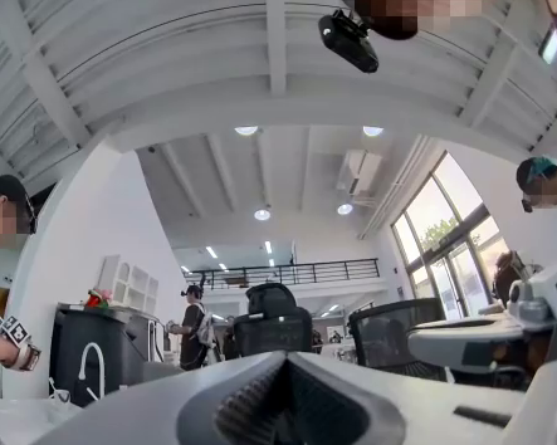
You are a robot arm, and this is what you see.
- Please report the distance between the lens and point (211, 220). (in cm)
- 700.5 cm
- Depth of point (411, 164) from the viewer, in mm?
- 4271 mm
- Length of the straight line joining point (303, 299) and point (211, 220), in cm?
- 441.7 cm
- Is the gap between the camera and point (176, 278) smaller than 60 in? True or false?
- false
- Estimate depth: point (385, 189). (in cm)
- 538.4 cm
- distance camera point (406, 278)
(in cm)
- 505.7 cm
